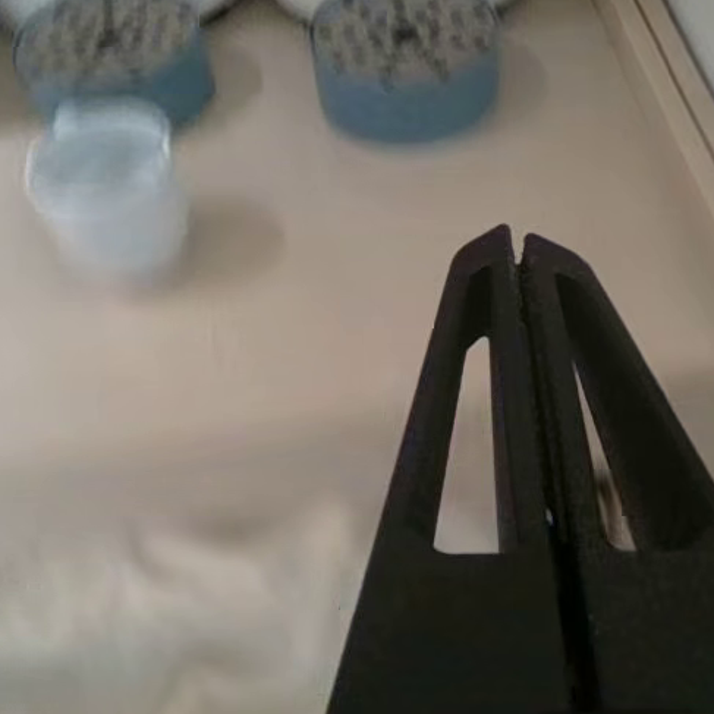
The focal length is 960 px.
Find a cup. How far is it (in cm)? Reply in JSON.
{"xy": [98, 170], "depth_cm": 51.4}
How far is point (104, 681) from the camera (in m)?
0.836
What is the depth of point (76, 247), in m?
0.500
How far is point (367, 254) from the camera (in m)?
0.532
